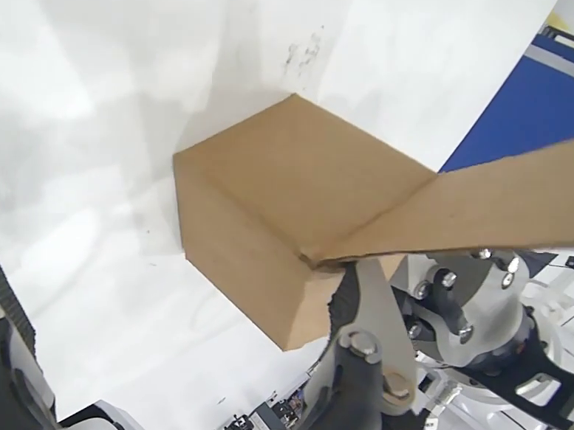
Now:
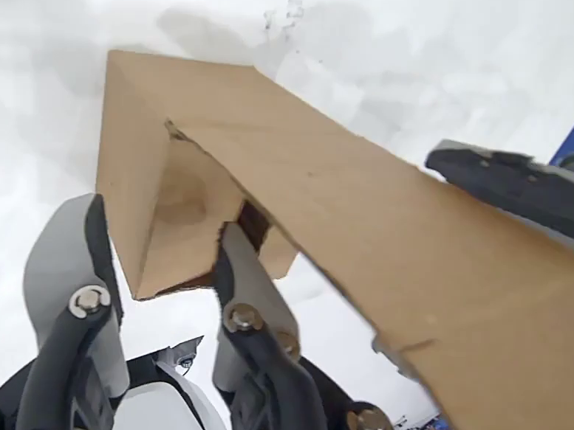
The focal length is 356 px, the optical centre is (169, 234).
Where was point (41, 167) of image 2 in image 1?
[23, 212]
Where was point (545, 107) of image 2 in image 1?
[439, 141]
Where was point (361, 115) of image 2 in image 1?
hidden
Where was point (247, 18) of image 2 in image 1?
[274, 50]
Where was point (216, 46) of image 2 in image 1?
[242, 76]
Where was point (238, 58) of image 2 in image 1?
[257, 91]
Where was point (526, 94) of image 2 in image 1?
[432, 131]
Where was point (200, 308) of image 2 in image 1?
[160, 344]
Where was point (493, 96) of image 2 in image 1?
[413, 134]
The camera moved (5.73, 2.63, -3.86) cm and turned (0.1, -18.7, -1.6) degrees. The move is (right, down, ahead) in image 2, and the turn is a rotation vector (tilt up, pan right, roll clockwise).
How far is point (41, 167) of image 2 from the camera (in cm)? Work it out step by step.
Match in image 1: (23, 212)
Lens distortion: small
Corrected for the turn = (23, 212) rotated by (-0.1, 18.7, 1.6) degrees = (147, 212)
Disparity in x = 147 - 41 = 106 px
Pixels from centre = 147 - 169 = -22 px
Depth = (focal length * move right - pixels from centre * move ahead) / disparity = (356 * 5.73 - (-22) * (-3.86)) / 106 = (2039.88 - 84.92) / 106 = 1954.96 / 106 = 18.4 cm
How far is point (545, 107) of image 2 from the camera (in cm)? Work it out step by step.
Match in image 1: (439, 141)
Lens distortion: too large to triangulate
Estimated depth ≈ 30.1 cm
